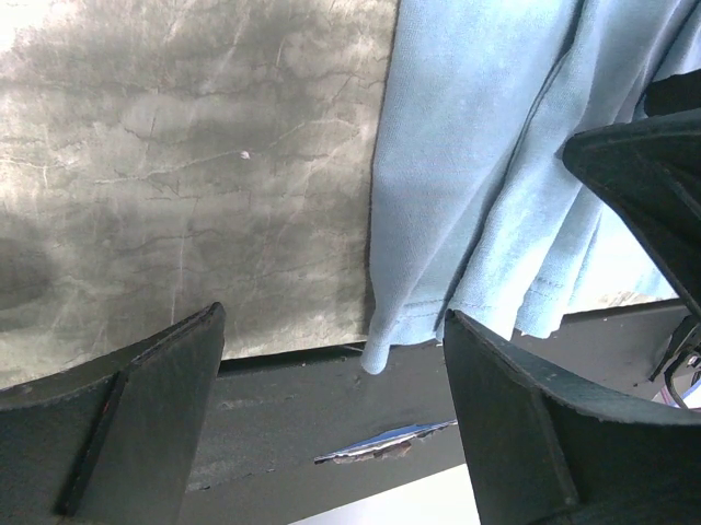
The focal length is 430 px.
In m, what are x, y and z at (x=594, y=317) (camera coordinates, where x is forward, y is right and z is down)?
(0.276, 0.159, 0.034)

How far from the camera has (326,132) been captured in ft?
0.438

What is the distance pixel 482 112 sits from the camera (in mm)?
144

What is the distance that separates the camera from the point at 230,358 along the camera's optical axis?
6.49 inches

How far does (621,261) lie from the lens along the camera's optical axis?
0.240 metres

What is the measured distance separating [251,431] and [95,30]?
0.157 meters

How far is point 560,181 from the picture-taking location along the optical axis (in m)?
0.167

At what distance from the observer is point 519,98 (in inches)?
5.82

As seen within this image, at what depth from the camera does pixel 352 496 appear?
0.254 m

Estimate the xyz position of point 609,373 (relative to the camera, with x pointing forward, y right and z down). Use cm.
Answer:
(33.3, 20.4, 8.5)

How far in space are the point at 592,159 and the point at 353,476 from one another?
0.200m

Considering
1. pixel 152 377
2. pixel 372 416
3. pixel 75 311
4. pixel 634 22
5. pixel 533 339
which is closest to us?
pixel 152 377

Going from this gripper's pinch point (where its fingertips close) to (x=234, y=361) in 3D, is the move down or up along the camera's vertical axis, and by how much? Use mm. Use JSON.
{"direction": "down", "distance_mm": 20}

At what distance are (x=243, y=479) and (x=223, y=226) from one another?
0.131 m

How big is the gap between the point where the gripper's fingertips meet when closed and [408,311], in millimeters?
44

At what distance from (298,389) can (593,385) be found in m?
0.131

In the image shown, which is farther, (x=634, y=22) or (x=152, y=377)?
(x=634, y=22)

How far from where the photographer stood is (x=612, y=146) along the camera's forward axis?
0.135m

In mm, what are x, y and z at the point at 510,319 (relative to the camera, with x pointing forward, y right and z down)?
(193, 73, 25)

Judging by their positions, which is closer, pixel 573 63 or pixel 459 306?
pixel 573 63

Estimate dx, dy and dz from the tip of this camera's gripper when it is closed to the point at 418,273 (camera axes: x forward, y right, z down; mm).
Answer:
(12, 32, -14)

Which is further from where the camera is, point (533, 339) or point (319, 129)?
point (533, 339)

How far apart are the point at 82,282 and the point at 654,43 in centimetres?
21.1

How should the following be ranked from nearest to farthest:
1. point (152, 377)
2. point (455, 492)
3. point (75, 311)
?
1. point (152, 377)
2. point (75, 311)
3. point (455, 492)

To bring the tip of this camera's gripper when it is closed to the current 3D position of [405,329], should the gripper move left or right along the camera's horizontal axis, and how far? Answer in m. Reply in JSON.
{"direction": "right", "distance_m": 0.030}

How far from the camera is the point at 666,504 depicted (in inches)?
1.93

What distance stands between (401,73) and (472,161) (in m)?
0.040
